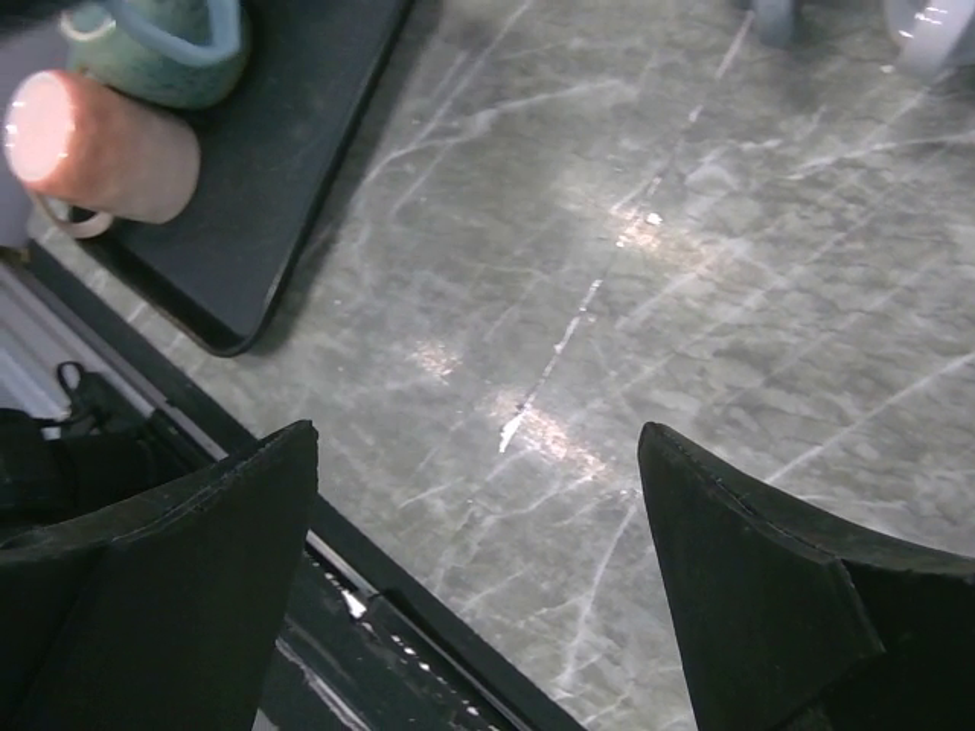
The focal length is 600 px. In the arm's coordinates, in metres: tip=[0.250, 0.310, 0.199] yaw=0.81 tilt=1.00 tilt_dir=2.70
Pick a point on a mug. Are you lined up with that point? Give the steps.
Mug: pixel (89, 148)
Going straight down, the gripper lands at: (645, 414)
Gap right in the picture: about -0.334 m
Gap up in the picture: about 0.169 m
Picture right, in the arm's axes = (cos(yaw), sin(yaw)) = (cos(0.81), sin(0.81)) = (0.689, 0.724)
Picture up, in the arm's axes = (-sin(yaw), cos(yaw)) = (-0.724, 0.689)
Move = gap right * picture right + gap up * picture up = -0.334 * (0.689, 0.724) + 0.169 * (-0.724, 0.689) = (-0.352, -0.125) m
Goal = tip + move = (0.250, 0.310) + (-0.352, -0.125) = (-0.102, 0.185) m
Length of the move = sqrt((-0.352)^2 + (-0.125)^2) = 0.374 m
Lined up (within 0.02 m)? 0.374 >= 0.02, so no
